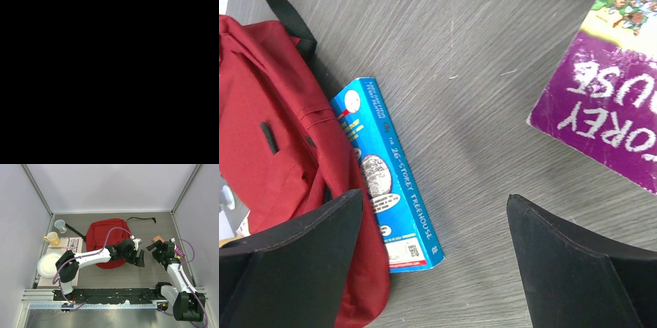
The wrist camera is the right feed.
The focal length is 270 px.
From one end to the other, the blue book at column 387, row 185 is roughly 20 centimetres.
The distance from the camera to the blue book at column 387, row 185 is 26 centimetres.
